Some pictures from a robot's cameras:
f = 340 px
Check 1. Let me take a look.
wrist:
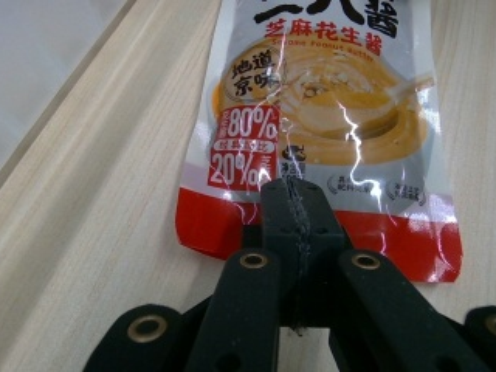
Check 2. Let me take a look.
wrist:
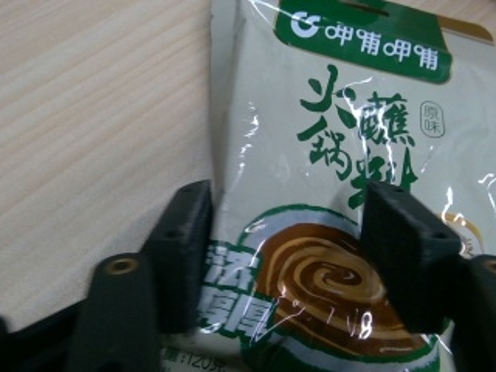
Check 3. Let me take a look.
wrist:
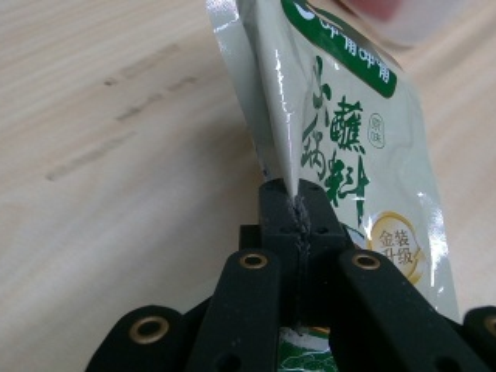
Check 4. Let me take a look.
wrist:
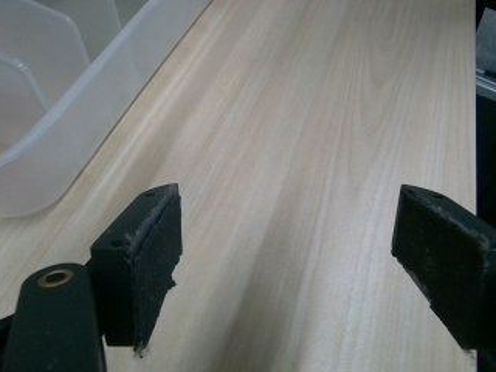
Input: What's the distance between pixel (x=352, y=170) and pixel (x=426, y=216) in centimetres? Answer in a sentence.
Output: Taking depth into account, pixel (x=352, y=170) and pixel (x=426, y=216) are 9.9 cm apart.
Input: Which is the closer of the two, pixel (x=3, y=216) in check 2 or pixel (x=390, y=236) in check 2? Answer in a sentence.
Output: Of pixel (x=3, y=216) in check 2 and pixel (x=390, y=236) in check 2, the lower depth value goes to pixel (x=390, y=236) in check 2.
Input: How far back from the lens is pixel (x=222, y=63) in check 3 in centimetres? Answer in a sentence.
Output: Along the camera's viewing axis, pixel (x=222, y=63) in check 3 is 20.9 cm out.
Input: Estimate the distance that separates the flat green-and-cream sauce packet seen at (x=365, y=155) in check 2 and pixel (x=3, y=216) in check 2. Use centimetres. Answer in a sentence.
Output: Taking depth into account, the flat green-and-cream sauce packet seen at (x=365, y=155) in check 2 and pixel (x=3, y=216) in check 2 are 11.8 cm apart.
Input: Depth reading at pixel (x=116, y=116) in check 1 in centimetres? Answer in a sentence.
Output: Pixel (x=116, y=116) in check 1 has a depth from the camera of 12.9 cm.
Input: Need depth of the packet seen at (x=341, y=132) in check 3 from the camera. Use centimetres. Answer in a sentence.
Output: The packet seen at (x=341, y=132) in check 3 lies at roughly 12.8 cm from the camera.
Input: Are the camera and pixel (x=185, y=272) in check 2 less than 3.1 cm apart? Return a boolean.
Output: False
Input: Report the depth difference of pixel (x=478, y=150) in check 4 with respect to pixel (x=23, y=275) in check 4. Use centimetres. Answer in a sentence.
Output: Depth-wise, pixel (x=478, y=150) in check 4 exceeds pixel (x=23, y=275) in check 4 by 16.8 cm.
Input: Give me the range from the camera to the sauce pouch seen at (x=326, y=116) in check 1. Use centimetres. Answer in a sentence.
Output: Relative to the camera, the sauce pouch seen at (x=326, y=116) in check 1 sits at a depth of 11.3 cm.
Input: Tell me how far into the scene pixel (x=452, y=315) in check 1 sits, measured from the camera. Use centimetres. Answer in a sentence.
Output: The depth of pixel (x=452, y=315) in check 1 is 10.5 cm.
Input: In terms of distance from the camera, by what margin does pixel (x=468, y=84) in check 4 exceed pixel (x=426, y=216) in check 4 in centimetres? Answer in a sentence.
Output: The additional distance from the camera to pixel (x=468, y=84) in check 4, beyond pixel (x=426, y=216) in check 4, is 14.6 cm.
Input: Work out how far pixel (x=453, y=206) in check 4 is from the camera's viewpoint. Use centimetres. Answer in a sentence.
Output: The camera sees pixel (x=453, y=206) in check 4 at a depth of 8.2 cm.
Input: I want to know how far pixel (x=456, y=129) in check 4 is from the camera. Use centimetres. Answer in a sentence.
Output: Pixel (x=456, y=129) in check 4 appears at a camera distance of 20.7 cm.
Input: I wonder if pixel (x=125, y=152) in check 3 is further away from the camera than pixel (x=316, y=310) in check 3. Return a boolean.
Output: True
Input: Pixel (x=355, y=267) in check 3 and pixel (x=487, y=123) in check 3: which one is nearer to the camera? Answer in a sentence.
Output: Comparing pixel (x=355, y=267) in check 3 with pixel (x=487, y=123) in check 3, the nearer to the camera is pixel (x=355, y=267) in check 3.
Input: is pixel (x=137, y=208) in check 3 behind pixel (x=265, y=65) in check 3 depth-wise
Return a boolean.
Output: True
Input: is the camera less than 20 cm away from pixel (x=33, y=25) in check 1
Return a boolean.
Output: True
